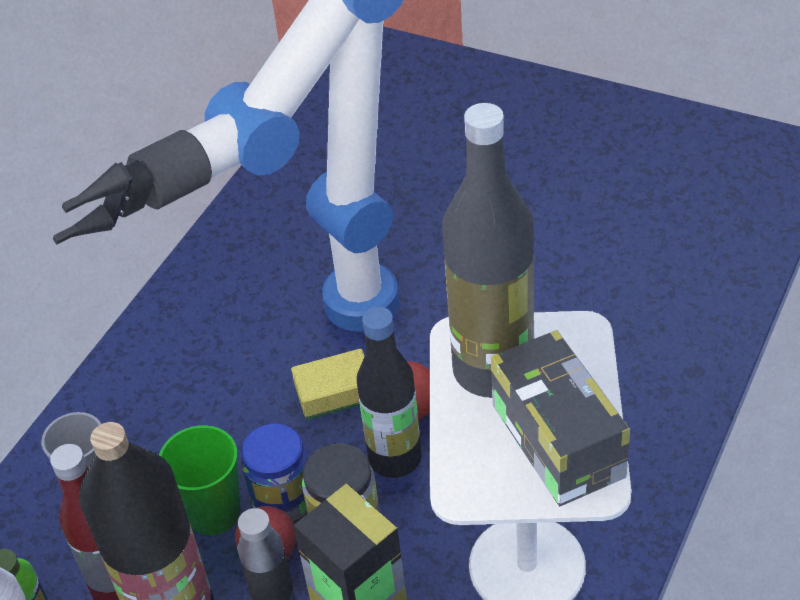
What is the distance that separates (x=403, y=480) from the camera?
1561 mm

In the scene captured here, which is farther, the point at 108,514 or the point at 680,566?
the point at 680,566

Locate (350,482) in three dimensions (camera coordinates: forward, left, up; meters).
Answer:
(1.423, 0.050, -0.183)

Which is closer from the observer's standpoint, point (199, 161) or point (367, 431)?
point (199, 161)

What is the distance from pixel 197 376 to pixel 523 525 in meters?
0.478

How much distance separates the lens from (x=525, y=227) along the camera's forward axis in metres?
1.162

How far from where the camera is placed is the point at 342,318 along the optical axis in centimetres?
169.9

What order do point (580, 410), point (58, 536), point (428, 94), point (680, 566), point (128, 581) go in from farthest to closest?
point (680, 566) → point (428, 94) → point (58, 536) → point (128, 581) → point (580, 410)

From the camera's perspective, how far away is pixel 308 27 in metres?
1.418

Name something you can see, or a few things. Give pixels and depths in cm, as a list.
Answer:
- cup (204, 466): 153.8 cm
- bottle (263, 558): 138.2 cm

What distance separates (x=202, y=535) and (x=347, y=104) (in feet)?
1.599

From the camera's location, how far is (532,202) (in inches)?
72.59

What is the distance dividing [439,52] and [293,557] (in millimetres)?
867

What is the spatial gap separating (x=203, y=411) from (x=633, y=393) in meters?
0.495

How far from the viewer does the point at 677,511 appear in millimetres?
1508

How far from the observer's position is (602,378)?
129.8 centimetres

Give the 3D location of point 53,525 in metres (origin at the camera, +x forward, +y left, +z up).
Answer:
(1.554, 0.379, -0.247)

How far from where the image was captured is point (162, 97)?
352.2 cm
